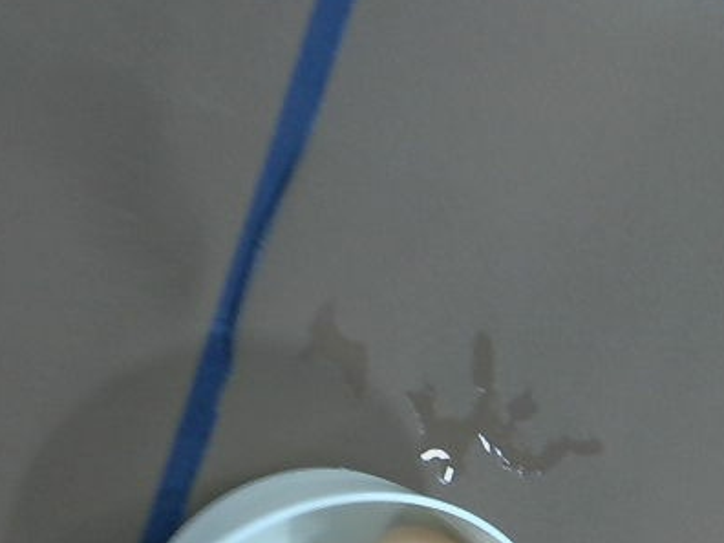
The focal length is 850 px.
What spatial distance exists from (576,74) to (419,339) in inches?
3.40

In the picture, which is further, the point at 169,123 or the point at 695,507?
the point at 695,507

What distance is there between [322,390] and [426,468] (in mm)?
42

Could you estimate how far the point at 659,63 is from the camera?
0.839 ft

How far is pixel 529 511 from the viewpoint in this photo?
268 mm

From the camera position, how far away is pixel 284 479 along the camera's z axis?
0.753ft

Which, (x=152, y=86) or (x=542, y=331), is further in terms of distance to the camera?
(x=542, y=331)

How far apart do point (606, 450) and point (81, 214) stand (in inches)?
6.88

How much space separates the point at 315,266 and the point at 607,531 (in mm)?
133

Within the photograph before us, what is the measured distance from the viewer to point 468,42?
23.7 cm

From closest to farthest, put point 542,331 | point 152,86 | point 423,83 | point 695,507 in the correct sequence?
point 152,86
point 423,83
point 542,331
point 695,507

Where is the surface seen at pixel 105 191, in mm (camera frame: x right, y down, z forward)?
(-65, -21, 213)

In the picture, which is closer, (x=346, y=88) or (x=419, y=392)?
(x=346, y=88)

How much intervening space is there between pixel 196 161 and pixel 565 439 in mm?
141

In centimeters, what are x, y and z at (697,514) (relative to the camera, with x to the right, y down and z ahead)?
(11.0, 8.1, 28.8)

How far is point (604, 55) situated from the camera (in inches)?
9.83

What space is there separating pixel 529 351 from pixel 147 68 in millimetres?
136

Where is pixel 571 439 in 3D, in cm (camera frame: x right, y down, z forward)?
(6.4, 5.2, 26.8)

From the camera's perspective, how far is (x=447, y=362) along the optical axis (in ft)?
0.822

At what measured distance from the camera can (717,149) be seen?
10.50 inches

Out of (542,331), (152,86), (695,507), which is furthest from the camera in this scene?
(695,507)

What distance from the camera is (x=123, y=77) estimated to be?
210mm

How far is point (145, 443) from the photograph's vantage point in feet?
0.742
